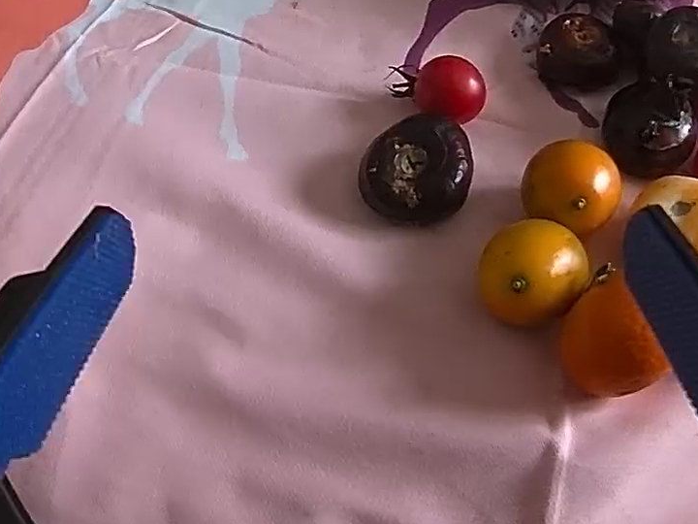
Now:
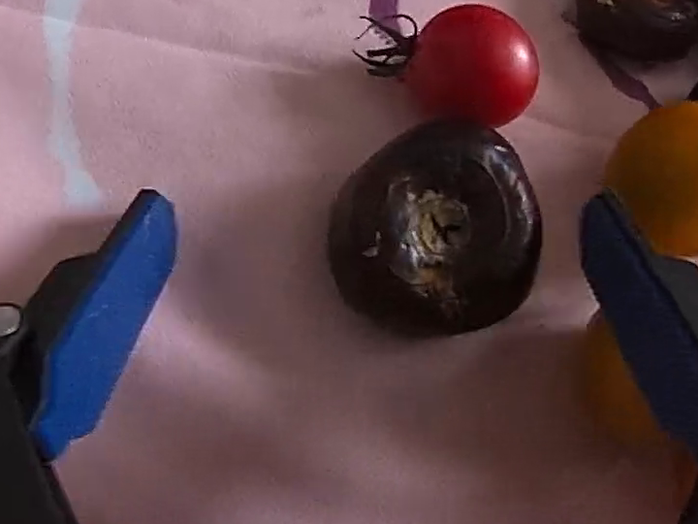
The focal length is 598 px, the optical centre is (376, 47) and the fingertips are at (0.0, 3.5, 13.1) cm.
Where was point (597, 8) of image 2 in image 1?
[542, 56]
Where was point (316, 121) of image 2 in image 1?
[364, 122]
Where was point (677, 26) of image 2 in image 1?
[596, 62]
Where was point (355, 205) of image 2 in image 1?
[370, 154]
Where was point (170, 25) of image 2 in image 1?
[290, 77]
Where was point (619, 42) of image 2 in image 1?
[565, 77]
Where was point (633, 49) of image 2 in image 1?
[574, 80]
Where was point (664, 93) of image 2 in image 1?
[592, 106]
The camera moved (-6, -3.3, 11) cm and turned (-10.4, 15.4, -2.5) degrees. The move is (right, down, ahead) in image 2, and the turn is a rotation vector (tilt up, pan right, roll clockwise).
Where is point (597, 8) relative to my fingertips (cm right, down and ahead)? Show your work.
Match in image 1: (542, 56)
Lens distortion: small
Without the rotation = (542, 56) rotated by (10.4, -15.4, 2.5) degrees = (380, -49)
Shift in x = 380 - 597 = -217 px
Pixels from centre = 380 - 376 = 4 px
Depth = (focal length × move right - pixels from centre × move ahead) / shift = (598 × (-6) - 4 × 11) / (-217) = (-3588 - 44) / (-217) = -3632 / (-217) = 16.7 cm
Right of the camera ≈ 6.5 cm
Down from the camera ≈ -1.2 cm
From the fingertips = (right, down, depth) - fingertips = (6.5, -1.2, 16.7) - (0.0, 3.5, 13.1) = (6.5, -4.7, 3.6) cm
Between the fingers? no
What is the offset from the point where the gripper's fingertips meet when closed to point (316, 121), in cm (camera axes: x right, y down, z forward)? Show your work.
Match in image 1: (364, 122)
Lens distortion: small
Without the rotation = (364, 122) rotated by (10.4, -15.4, 2.5) degrees = (197, 9)
Shift in x = 197 - 316 = -119 px
Pixels from centre = 197 - 376 = -179 px
Depth = (focal length × move right - pixels from centre × move ahead) / shift = (598 × (-6) - (-179) × 11) / (-119) = (-3588 - (-1969)) / (-119) = -1619 / (-119) = 13.6 cm
Right of the camera = (x - centre x) × depth / focal length = (316 - 376) × 13.6 / 598 = -1.4 cm
Down from the camera = (y - centre y) × depth / focal length = (121 - 47) × 13.6 / 598 = 1.7 cm
From the fingertips = (right, down, depth) - fingertips = (-1.4, 1.7, 13.6) - (0.0, 3.5, 13.1) = (-1.4, -1.8, 0.5) cm
Between the fingers? maybe
